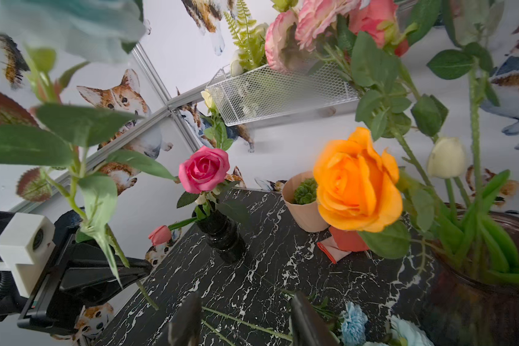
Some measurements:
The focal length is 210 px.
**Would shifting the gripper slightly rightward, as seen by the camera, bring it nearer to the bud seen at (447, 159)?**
yes

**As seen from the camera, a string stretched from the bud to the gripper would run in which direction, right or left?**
left

